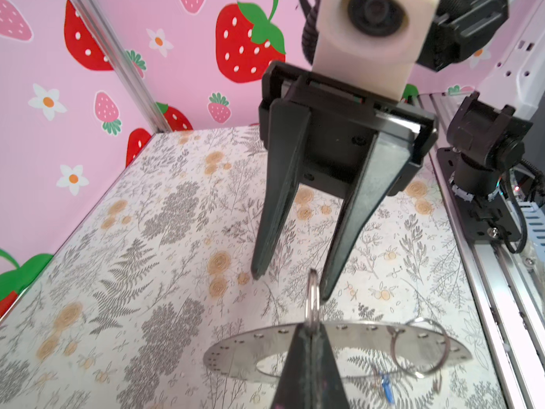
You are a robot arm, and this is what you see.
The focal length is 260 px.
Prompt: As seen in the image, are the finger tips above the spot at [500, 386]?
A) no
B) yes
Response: B

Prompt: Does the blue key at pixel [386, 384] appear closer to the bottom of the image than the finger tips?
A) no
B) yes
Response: B

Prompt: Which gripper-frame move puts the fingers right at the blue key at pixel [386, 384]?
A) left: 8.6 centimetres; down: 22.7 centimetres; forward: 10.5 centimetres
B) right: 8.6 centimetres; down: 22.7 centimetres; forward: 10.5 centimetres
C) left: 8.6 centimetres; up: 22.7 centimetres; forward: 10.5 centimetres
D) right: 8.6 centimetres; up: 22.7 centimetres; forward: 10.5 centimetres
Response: B

